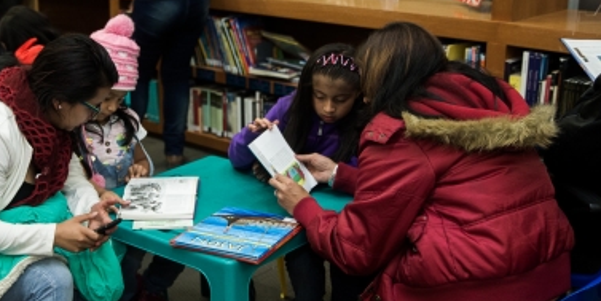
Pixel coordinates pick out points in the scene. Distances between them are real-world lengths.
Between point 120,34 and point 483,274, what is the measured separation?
58.3 inches

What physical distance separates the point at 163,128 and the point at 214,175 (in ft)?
7.77

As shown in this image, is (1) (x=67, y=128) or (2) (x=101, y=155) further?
(2) (x=101, y=155)

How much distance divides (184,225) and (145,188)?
278 mm

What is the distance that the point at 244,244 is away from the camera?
2.00 meters

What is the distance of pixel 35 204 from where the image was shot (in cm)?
215

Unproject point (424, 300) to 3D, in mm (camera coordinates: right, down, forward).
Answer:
(284, 344, 1983)

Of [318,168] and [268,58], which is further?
[268,58]

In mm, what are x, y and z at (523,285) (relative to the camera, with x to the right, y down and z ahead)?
(502, 306, 1969)

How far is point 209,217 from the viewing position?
7.09 feet

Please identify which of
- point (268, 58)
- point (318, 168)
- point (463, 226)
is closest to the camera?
point (463, 226)

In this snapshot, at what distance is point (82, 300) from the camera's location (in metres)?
2.22

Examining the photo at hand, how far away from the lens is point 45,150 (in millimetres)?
2100

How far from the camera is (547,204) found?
2.00m

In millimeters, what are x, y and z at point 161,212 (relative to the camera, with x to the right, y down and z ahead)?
(-357, 161, 2171)

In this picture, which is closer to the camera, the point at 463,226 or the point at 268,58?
the point at 463,226

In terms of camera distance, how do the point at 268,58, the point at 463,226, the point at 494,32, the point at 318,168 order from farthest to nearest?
the point at 268,58
the point at 494,32
the point at 318,168
the point at 463,226

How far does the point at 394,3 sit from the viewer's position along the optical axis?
159 inches

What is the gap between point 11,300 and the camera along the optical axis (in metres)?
2.05

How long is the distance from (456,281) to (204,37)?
302cm

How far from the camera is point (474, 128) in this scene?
190cm

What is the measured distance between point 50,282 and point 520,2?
2311 mm

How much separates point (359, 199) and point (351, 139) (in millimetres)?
533
